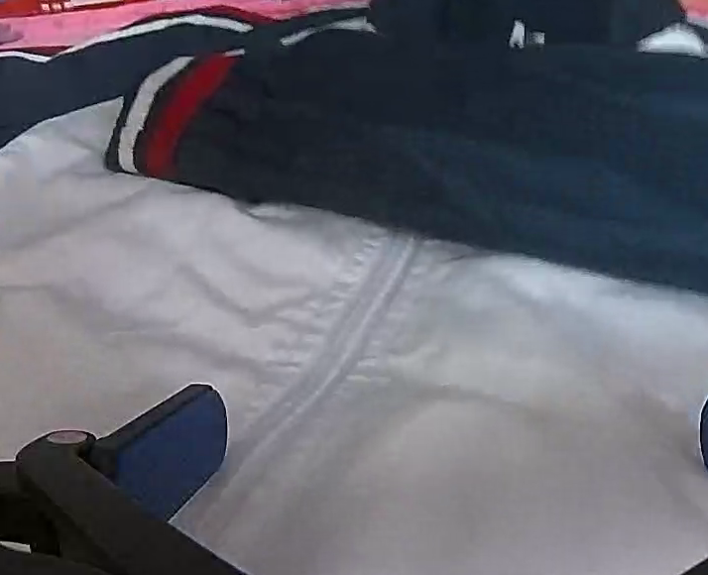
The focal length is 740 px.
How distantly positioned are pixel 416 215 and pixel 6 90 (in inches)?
11.63

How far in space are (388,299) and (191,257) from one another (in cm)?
6.7

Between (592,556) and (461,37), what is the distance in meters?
0.315

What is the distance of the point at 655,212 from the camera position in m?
0.218

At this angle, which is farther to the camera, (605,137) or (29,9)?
(29,9)

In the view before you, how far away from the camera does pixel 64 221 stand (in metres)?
0.259

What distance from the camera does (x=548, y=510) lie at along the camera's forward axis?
14.3 cm

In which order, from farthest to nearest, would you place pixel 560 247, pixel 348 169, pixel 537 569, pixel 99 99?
pixel 99 99, pixel 348 169, pixel 560 247, pixel 537 569

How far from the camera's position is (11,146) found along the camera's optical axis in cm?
31.3

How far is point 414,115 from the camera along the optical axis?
0.261m

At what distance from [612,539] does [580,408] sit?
3.8cm

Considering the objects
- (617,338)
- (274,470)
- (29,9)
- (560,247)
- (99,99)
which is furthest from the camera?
(29,9)

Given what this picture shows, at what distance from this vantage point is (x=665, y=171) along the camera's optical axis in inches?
8.87

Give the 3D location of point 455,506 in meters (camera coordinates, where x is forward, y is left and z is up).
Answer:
(0.146, -0.020, -0.045)

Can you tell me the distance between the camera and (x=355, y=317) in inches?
8.02

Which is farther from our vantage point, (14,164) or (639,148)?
(14,164)

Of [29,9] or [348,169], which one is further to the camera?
[29,9]

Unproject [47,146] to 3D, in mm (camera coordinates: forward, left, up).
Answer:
(315, 142, 61)

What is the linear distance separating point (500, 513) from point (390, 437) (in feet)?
0.103

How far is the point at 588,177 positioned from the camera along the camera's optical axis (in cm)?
22.8

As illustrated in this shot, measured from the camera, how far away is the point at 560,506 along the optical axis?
0.471 ft

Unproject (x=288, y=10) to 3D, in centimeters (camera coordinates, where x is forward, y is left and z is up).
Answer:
(50.5, 5.1, 19.6)

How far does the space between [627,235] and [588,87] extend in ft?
0.278
